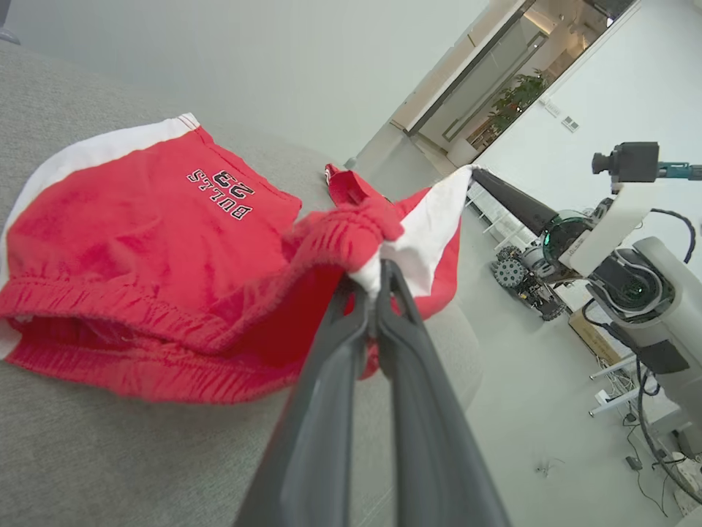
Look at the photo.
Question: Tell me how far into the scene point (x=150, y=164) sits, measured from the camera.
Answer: Looks like 0.30 m.

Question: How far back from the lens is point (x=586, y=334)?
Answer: About 3.33 m from the camera.

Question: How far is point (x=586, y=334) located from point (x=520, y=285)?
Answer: My estimate is 1.34 m.

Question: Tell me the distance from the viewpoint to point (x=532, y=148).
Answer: It's roughly 3.53 m from the lens.

